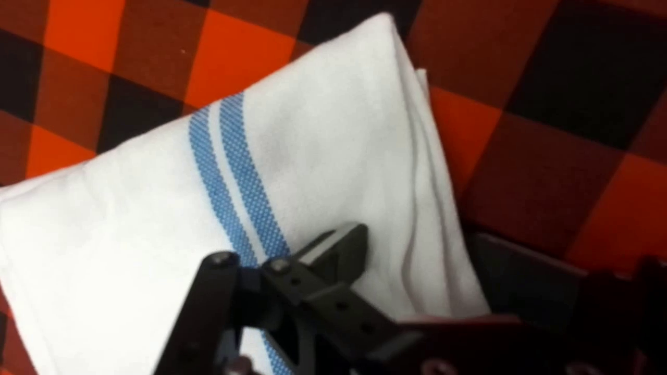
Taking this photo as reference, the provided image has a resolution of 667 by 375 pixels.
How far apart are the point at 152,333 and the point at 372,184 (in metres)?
0.13

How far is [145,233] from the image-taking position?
16.8 cm

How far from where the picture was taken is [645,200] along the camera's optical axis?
0.416 ft

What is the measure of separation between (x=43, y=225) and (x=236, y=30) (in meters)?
0.13

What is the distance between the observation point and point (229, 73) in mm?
162

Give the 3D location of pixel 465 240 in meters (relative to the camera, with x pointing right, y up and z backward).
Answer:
(0.048, -0.019, -0.140)

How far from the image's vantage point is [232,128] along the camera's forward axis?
0.472 feet

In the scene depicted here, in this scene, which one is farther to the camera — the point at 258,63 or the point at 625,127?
the point at 258,63

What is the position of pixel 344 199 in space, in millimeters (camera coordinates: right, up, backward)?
(4, -4, -141)

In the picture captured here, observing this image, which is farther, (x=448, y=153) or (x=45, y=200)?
(x=45, y=200)

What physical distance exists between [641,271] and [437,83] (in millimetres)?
91

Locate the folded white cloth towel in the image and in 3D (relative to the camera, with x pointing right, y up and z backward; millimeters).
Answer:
(333, 151), at (0, 14, -138)

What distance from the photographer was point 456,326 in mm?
96

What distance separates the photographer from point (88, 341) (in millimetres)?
193

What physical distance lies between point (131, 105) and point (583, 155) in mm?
188

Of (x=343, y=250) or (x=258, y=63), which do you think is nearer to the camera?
(x=343, y=250)

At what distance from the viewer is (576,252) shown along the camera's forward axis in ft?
0.44

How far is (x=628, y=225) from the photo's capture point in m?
0.13
